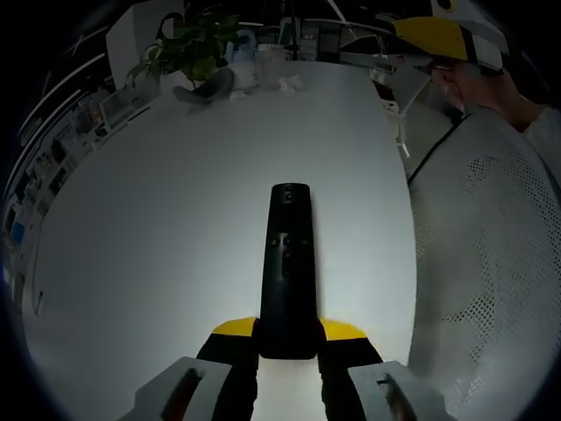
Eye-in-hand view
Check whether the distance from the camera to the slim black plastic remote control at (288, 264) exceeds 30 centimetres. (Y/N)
N.
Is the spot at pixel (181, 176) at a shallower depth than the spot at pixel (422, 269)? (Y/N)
N.
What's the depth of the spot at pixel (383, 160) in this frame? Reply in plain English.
That's 22.7 centimetres.
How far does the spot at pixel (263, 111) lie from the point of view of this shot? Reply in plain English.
Roughly 33.6 centimetres.
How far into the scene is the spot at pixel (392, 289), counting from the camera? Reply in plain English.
About 12.3 centimetres from the camera.
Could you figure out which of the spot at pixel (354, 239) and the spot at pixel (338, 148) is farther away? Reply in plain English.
The spot at pixel (338, 148) is the farther one.
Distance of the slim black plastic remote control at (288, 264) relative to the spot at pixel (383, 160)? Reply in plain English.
About 20.6 centimetres, straight-line.
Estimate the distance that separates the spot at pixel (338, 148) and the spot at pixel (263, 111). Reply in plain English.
approx 18.4 centimetres
